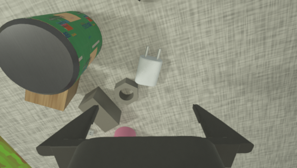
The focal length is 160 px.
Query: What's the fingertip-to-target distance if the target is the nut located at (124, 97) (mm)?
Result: The fingertips are 150 millimetres from the nut located at (124, 97).
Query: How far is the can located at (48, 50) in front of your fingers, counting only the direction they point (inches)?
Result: Around 1.1 inches to go.
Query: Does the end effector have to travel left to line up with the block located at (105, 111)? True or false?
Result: True
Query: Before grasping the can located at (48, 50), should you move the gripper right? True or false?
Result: False
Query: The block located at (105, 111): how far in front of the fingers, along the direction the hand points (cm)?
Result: About 9.7 centimetres, forward only.
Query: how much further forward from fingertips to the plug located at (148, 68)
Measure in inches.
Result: 4.5 inches.
